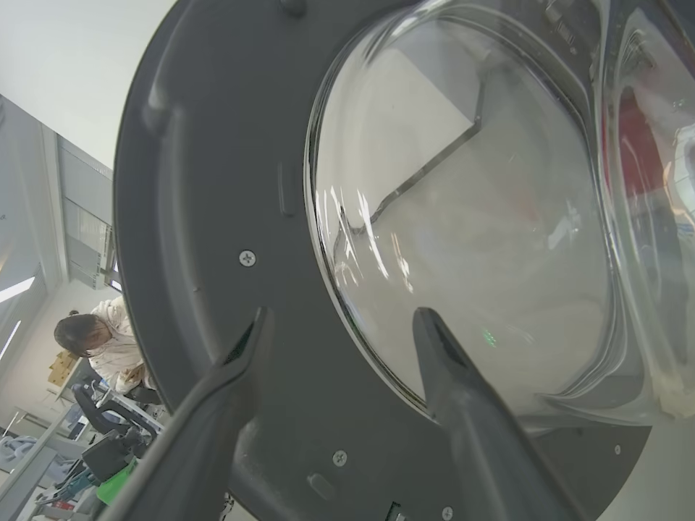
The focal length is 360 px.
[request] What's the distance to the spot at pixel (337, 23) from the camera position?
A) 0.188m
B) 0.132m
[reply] A)
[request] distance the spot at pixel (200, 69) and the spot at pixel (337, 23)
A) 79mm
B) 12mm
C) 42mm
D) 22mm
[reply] A)
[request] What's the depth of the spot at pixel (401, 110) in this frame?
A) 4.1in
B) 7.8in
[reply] B)
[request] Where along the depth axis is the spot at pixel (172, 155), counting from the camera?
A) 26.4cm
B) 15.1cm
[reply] B)
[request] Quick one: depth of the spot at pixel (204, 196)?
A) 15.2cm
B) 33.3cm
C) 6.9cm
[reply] A)
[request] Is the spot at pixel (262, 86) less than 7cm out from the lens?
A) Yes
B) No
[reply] B)
